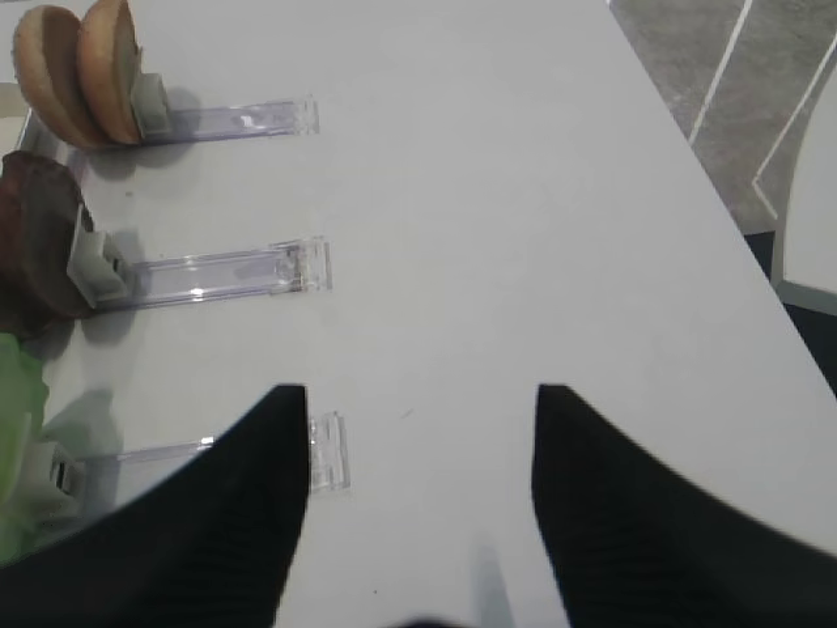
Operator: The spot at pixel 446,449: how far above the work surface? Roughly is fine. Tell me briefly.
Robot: Its height is 0 mm.
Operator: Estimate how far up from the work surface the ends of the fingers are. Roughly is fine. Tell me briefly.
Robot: The drop is 208 mm.
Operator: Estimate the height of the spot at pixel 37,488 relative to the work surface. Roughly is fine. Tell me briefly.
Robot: Its height is 40 mm.
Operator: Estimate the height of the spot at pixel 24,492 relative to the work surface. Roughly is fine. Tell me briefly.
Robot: It's 44 mm up.
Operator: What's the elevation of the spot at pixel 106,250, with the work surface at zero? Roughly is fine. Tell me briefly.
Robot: Its height is 38 mm.
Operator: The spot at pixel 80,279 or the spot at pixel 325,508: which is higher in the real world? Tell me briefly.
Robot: It's the spot at pixel 80,279.
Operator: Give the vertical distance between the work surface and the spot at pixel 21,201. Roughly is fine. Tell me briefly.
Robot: It's 94 mm up.
